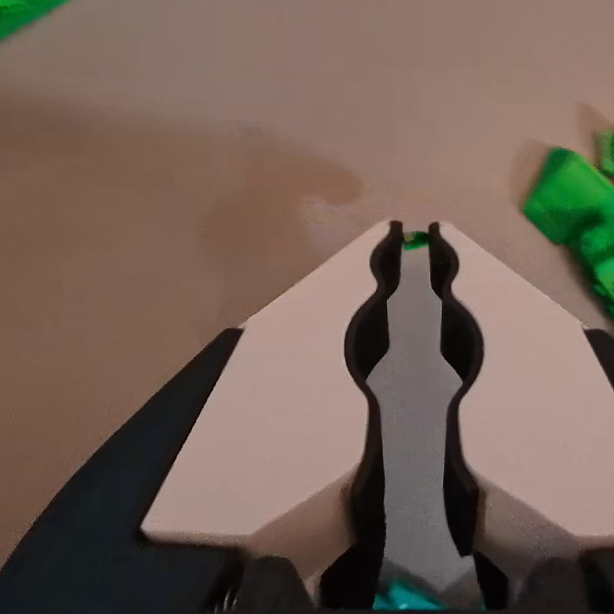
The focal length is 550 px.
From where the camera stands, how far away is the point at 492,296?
99 mm

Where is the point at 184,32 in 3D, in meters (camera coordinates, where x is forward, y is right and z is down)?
(0.190, -0.038, -0.092)

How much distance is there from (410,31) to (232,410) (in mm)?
153

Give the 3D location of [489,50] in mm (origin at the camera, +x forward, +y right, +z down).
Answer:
(177, 64, -89)

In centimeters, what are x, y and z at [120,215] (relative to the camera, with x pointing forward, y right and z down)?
(18.2, -5.4, -2.9)

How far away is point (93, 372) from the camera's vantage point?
0.577 feet

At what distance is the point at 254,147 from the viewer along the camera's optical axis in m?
0.181

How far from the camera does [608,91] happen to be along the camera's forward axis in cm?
17.0

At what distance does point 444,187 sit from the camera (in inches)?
6.78

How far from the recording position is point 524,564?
68 mm

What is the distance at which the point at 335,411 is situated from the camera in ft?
0.269

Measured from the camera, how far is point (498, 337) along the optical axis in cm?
9.0

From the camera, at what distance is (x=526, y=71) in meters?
0.175
